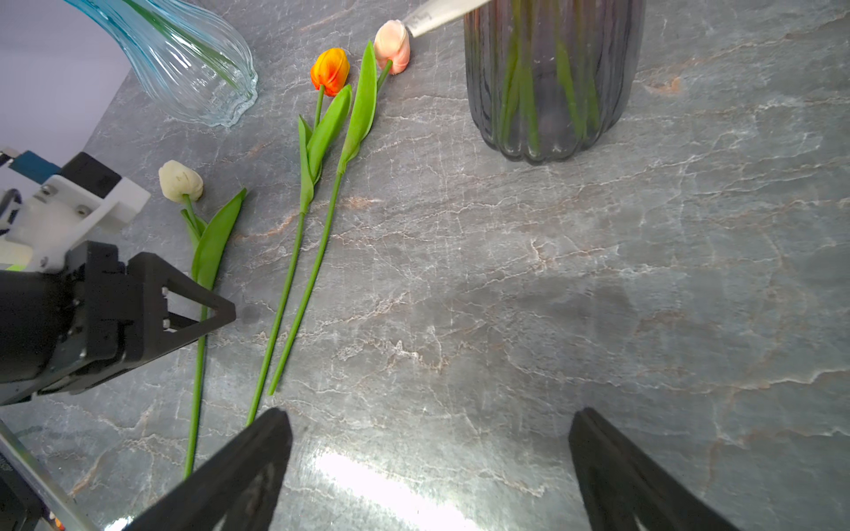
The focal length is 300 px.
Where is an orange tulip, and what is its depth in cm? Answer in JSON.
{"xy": [329, 72], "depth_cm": 29.2}
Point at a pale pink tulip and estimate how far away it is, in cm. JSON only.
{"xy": [391, 39], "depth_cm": 27.3}
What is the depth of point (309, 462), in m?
0.204
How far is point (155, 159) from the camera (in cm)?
40.0
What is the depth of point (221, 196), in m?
0.328
